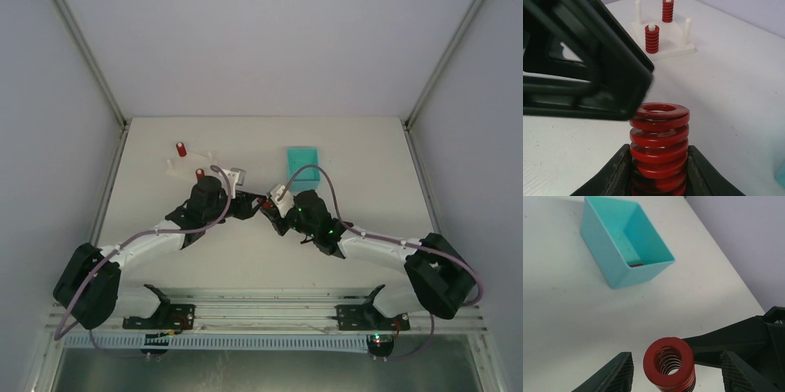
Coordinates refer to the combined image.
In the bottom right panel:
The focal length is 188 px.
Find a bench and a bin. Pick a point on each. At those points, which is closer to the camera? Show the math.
Bench: at (561, 324), depth ~ 23.6 cm
Bin: at (601, 252), depth ~ 29.0 cm
Comparison: 23.6 < 29.0
Closer to the camera: bench
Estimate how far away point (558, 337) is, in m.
0.226
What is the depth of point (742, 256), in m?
0.671
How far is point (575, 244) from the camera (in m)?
0.308
